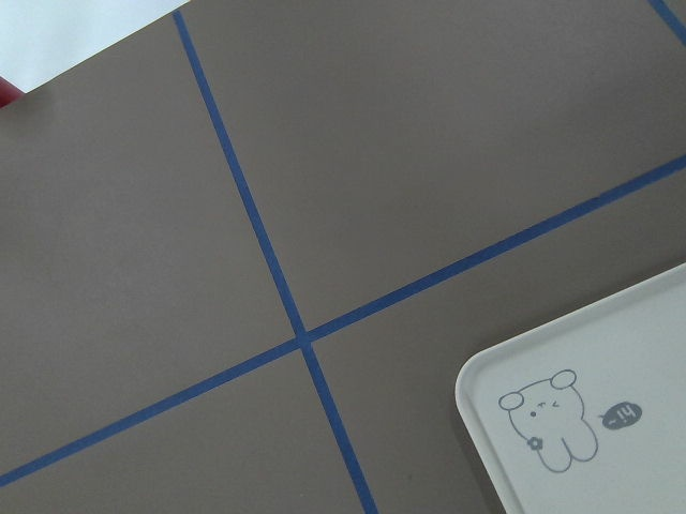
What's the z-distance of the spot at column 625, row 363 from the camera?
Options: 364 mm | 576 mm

364 mm

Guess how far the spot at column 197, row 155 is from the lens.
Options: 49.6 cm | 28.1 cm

49.6 cm

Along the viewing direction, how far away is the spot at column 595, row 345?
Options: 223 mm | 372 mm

372 mm

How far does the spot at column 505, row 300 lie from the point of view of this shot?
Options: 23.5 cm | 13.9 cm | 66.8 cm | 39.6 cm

39.6 cm

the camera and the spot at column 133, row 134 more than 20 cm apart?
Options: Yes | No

Yes

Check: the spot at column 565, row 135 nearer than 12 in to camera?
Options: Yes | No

No

